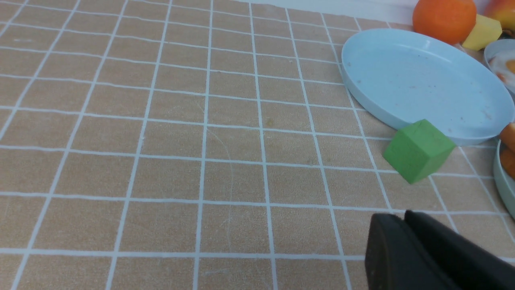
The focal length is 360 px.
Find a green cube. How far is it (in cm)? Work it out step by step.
Location: (418, 150)
Endpoints: (399, 173), (436, 127)
Apparent size = √((436 − 399)² + (173 − 127)²) = 59 px
Actual size ≈ 4.8 cm
Distance from the camera = focal length × actual size / apparent size = 360 × 4.8 / 59 = 29.3 cm
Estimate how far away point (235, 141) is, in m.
0.298
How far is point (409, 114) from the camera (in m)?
0.362
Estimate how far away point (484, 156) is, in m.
0.342
